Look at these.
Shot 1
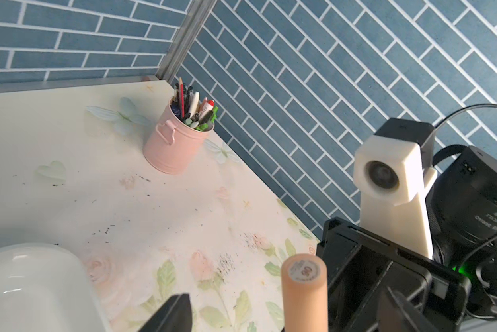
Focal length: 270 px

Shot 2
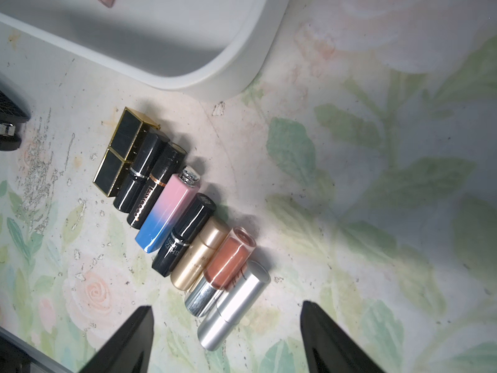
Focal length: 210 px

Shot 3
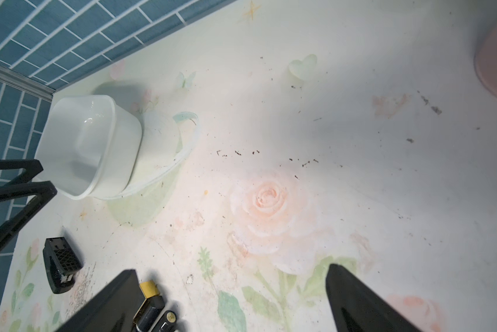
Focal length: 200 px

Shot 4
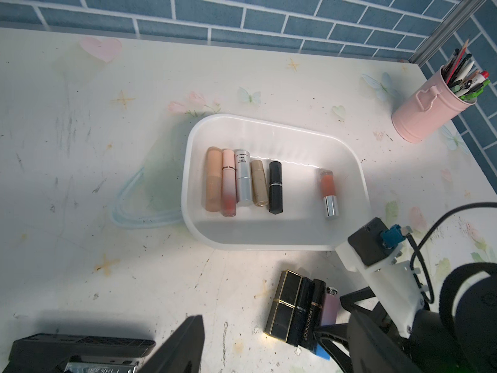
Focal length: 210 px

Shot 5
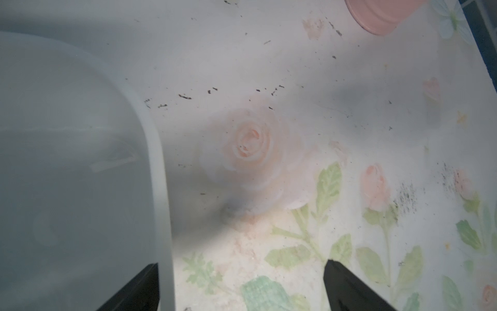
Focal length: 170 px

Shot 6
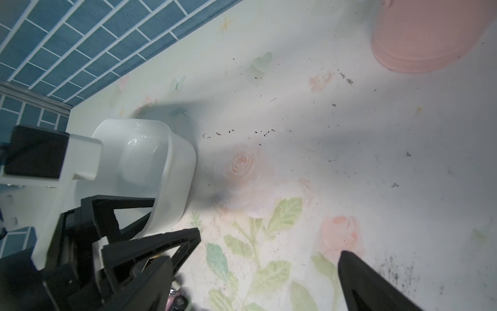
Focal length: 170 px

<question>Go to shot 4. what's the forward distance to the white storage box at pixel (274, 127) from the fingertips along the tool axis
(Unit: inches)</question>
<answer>Roughly 9.7 inches.</answer>
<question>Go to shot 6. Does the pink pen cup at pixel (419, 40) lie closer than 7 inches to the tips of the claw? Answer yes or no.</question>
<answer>no</answer>
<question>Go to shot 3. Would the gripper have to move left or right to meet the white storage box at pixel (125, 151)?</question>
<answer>The white storage box at pixel (125, 151)? left.</answer>
